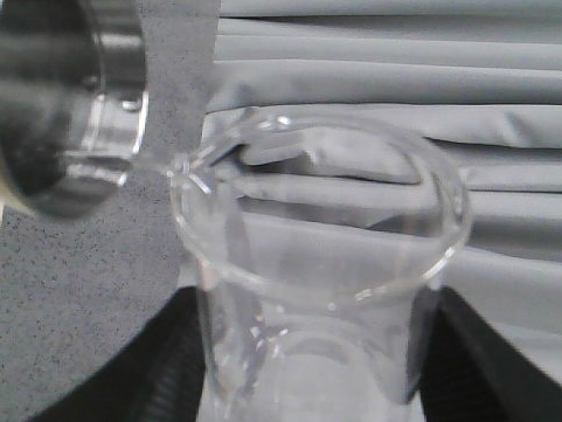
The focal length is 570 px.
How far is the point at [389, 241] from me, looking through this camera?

About 14.0 centimeters

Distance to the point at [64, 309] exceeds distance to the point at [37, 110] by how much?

About 33.4 centimeters

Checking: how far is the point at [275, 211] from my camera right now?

About 15.4 centimeters

